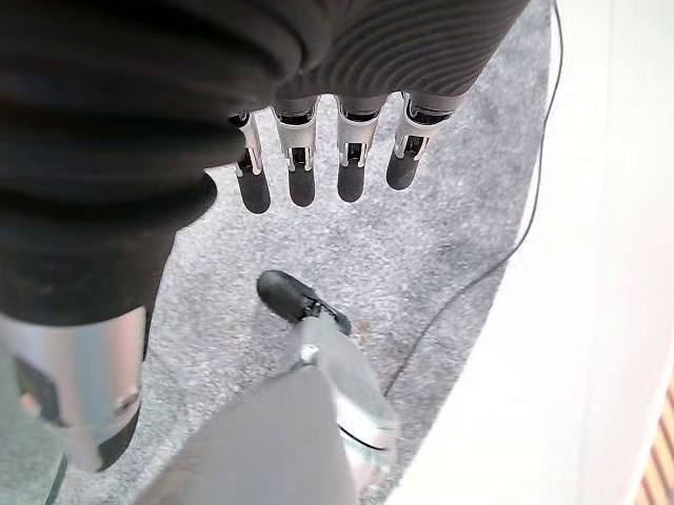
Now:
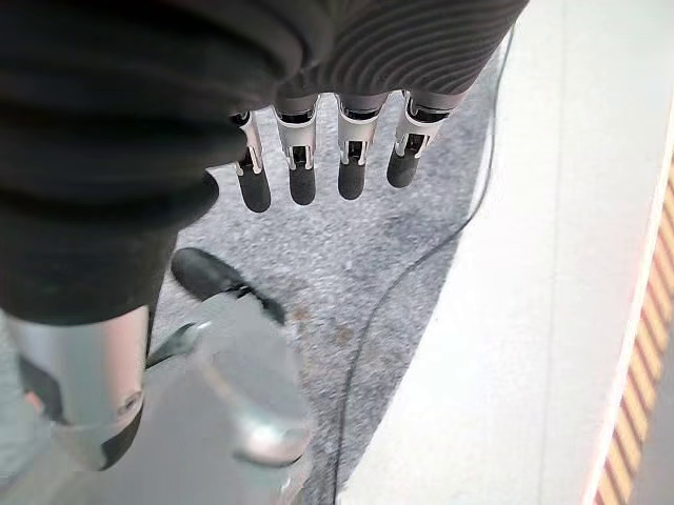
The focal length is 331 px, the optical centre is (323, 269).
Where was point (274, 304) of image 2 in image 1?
[343, 319]
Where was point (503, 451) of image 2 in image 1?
[545, 463]
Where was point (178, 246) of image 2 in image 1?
[263, 268]
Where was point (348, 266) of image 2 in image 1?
[403, 288]
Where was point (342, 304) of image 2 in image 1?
[399, 321]
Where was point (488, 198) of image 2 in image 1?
[533, 227]
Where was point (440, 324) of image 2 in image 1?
[487, 343]
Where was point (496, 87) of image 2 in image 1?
[543, 126]
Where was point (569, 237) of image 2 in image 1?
[612, 265]
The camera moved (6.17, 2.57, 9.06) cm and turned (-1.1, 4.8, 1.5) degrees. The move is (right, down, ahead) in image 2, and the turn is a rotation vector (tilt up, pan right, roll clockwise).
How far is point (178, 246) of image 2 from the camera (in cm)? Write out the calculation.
Match in image 1: (263, 268)
Lens distortion: small
Corrected for the turn = (263, 268) rotated by (1.1, -4.8, -1.5) degrees = (234, 264)
Disparity in x = 234 − 178 = 56 px
Pixels from centre = 234 − 323 = -89 px
Depth = (focal length × move right − pixels from centre × move ahead) / disparity = (331 × 6.17 − (-89) × 9.06) / 56 = (2042.27 − (-806.34)) / 56 = 2848.61 / 56 = 50.9 cm
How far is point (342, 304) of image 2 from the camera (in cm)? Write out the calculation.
Match in image 1: (399, 321)
Lens distortion: small
Corrected for the turn = (399, 321) rotated by (1.1, -4.8, -1.5) degrees = (371, 312)
Disparity in x = 371 − 342 = 29 px
Pixels from centre = 371 − 323 = 48 px
Depth = (focal length × move right − pixels from centre × move ahead) / disparity = (331 × 6.17 − 48 × 9.06) / 29 = (2042.27 − 434.88) / 29 = 1607.39 / 29 = 55.4 cm
